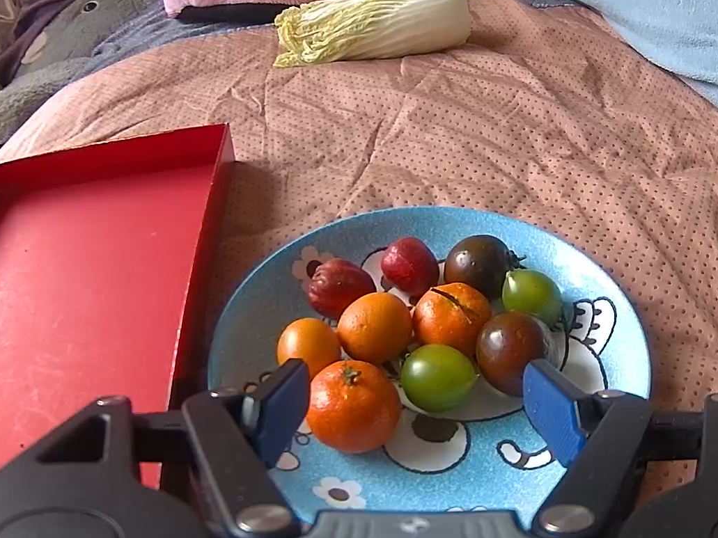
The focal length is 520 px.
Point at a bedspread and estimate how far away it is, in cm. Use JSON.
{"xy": [542, 122], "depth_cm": 40.6}
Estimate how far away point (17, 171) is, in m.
0.340
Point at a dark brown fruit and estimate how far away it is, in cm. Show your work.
Position in the image: (514, 338)
Edges: (488, 382), (532, 316)
Size in the image = √((532 - 488)² + (382 - 316)²) = 79 px
True size ≈ 3.5 cm
Depth = focal length × true size / size in the image = 520 × 3.5 / 79 = 23.0 cm
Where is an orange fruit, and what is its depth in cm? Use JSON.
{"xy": [352, 398], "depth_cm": 19.6}
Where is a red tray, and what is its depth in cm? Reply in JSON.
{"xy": [58, 285], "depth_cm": 27.5}
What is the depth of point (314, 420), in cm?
19.6
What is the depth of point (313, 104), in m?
0.440
